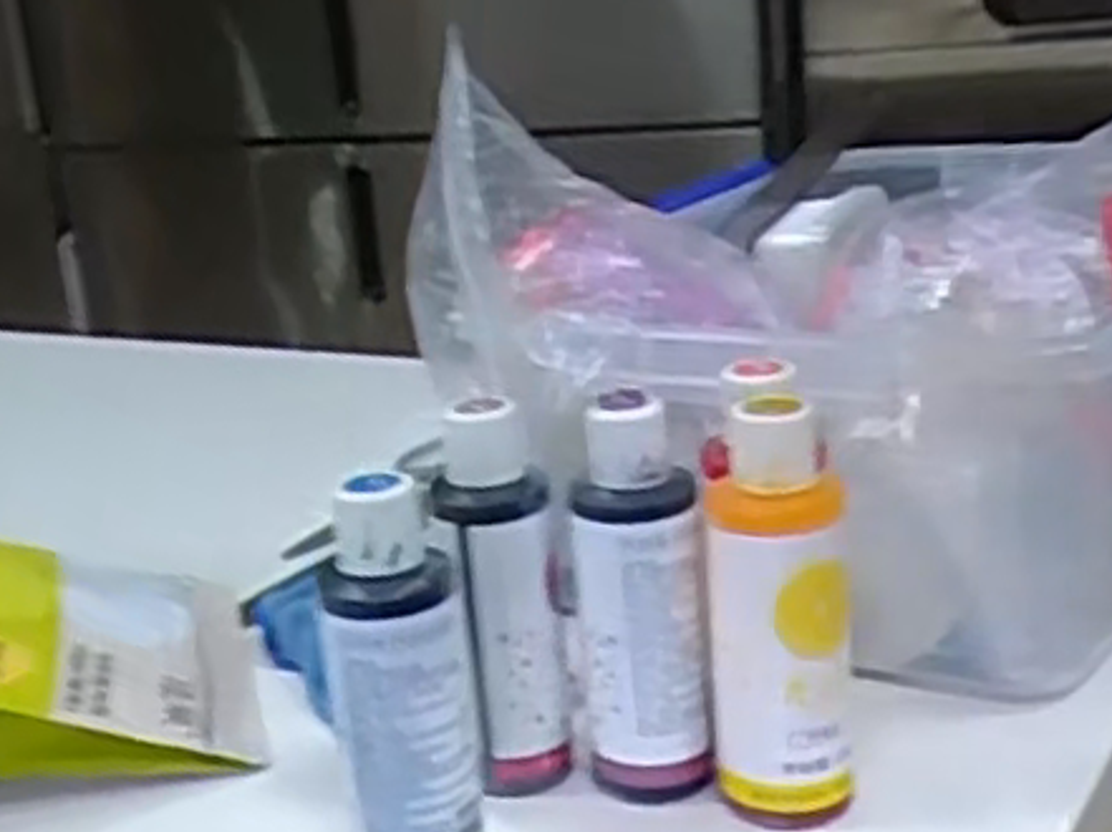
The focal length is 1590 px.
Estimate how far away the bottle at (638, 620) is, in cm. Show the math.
Opposite edges: (625, 388), (655, 802)
Physical span ≈ 14.6 cm
Span in the image = sqrt((655 - 625)^2 + (802 - 388)^2) = 415 px
Distance = focal length * physical span / span in the image = 1590 * 14.6 / 415 = 55.9 cm
